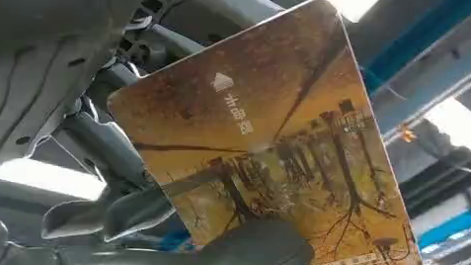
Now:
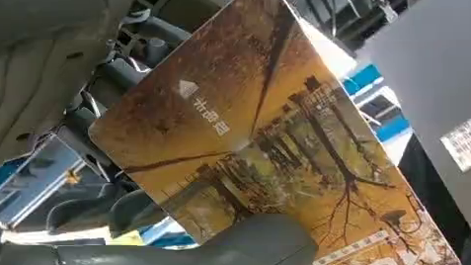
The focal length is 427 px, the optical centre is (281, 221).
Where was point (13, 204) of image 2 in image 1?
out of view
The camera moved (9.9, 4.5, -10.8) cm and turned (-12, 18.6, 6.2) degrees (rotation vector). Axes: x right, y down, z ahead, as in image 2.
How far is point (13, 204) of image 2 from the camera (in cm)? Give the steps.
Same point in image 1: out of view, so can't triangulate
Depth ≈ 388.5 cm
